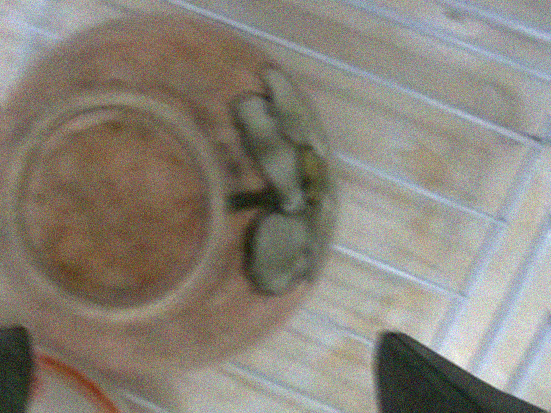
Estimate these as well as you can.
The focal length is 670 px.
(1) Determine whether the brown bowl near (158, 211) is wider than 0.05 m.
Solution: Yes.
